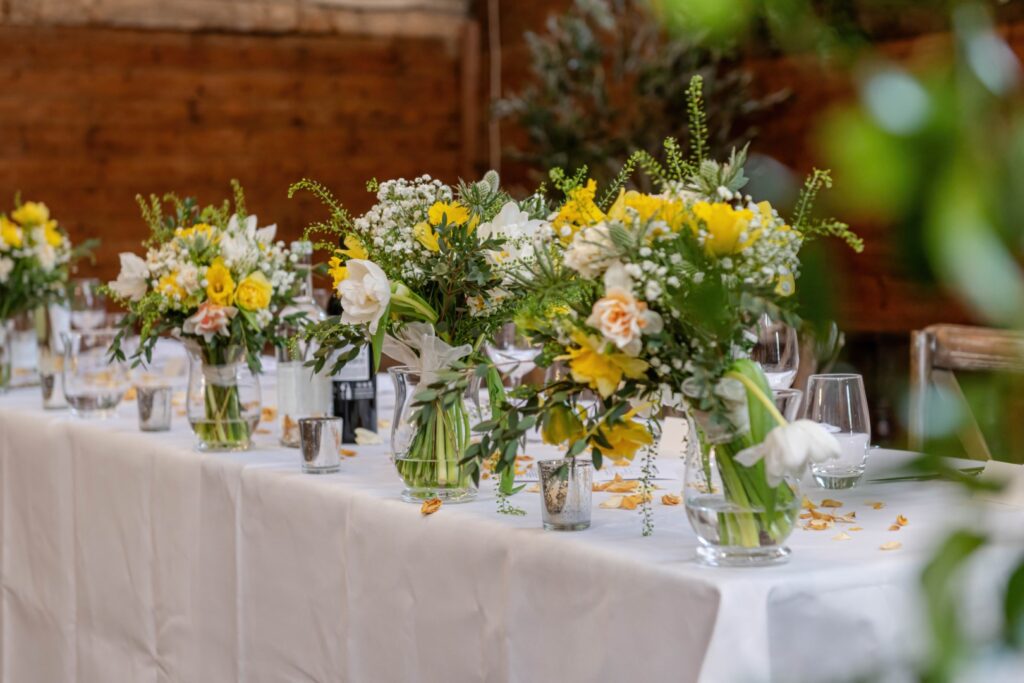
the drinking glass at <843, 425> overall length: 0.12 m
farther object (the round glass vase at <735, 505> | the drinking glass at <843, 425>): the drinking glass
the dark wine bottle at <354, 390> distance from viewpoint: 2.64 m
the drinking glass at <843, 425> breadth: 0.07 m
